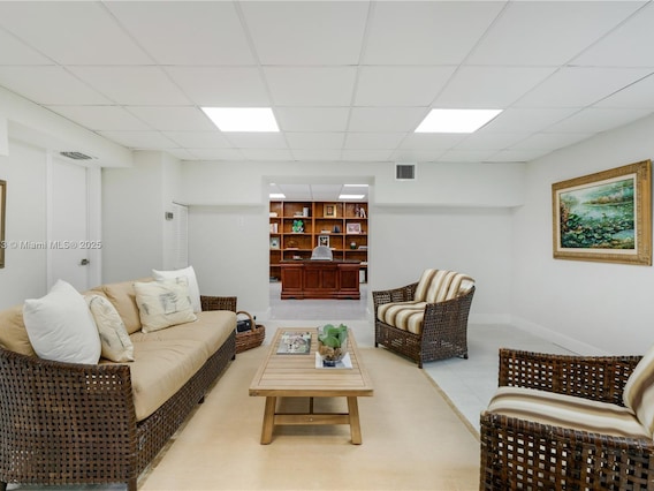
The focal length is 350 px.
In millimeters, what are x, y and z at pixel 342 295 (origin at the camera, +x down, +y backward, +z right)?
(1132, -7881, 350)

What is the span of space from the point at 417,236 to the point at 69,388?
16.0 ft

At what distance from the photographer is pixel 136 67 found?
2396 mm

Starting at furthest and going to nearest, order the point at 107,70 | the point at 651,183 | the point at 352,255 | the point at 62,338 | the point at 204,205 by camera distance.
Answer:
1. the point at 352,255
2. the point at 204,205
3. the point at 651,183
4. the point at 107,70
5. the point at 62,338

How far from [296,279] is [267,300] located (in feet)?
7.49

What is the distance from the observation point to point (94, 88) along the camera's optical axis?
273 cm

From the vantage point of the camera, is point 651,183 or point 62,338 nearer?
point 62,338

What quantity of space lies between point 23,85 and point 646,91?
492 cm

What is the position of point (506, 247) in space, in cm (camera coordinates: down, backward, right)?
(3, -568, 290)

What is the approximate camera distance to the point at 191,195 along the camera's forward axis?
5.23 metres

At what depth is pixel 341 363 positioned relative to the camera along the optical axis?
2.50m

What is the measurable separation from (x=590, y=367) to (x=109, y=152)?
4918mm

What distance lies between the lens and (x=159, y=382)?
6.61 feet

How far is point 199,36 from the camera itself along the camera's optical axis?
2.04 meters

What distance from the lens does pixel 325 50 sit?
219cm

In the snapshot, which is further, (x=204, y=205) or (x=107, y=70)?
(x=204, y=205)

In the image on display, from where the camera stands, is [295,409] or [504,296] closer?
[295,409]

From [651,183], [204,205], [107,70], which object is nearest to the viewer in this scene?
[107,70]

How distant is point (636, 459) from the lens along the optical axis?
4.05 feet

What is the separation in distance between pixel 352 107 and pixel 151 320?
2.60m

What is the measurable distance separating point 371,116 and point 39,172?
352cm

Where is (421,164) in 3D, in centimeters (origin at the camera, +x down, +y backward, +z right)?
(-123, -531, 144)

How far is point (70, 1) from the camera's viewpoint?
1.75m
